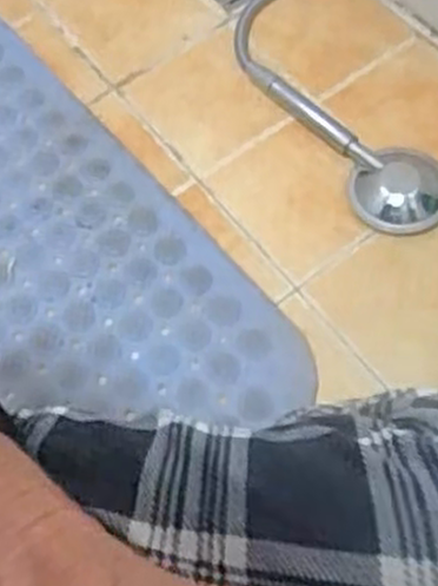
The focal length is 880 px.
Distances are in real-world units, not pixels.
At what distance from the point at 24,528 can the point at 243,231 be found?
59.1cm

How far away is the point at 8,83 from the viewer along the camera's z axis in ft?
3.00

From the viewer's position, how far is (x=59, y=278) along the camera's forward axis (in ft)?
2.67

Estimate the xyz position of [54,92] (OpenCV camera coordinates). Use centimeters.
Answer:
(-17.3, -21.0, 90.7)

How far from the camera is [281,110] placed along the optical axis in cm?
87.4

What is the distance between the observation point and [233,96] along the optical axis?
884 mm

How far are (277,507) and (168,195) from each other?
583mm

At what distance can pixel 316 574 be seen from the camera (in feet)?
0.88

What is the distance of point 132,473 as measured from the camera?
305mm

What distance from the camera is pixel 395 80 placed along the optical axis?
2.874 ft

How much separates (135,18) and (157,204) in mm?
245

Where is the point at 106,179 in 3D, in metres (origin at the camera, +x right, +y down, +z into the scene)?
(-0.109, -0.110, 0.849)

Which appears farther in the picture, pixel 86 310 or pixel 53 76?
pixel 53 76

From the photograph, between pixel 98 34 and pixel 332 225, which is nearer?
pixel 332 225

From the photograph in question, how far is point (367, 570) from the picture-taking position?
267 mm

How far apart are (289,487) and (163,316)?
1.689 feet

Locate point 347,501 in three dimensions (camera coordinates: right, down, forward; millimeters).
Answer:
(39, 62, 280)

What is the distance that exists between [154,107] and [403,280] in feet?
1.00

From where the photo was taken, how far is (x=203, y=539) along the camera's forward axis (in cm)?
28.1

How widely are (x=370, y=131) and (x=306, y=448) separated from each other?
0.62 meters
